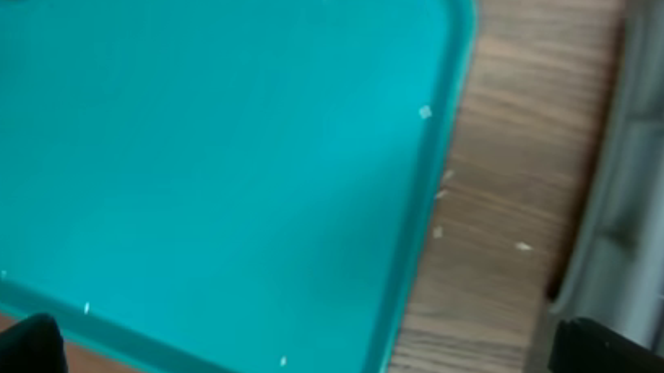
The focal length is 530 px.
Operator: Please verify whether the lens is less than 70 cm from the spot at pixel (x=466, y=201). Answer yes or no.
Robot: Yes
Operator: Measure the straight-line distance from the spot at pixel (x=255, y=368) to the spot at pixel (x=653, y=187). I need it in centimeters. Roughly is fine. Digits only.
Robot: 26
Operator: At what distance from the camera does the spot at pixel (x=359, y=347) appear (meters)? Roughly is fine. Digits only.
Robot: 0.33
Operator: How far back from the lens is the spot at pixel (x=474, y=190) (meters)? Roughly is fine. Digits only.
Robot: 0.30
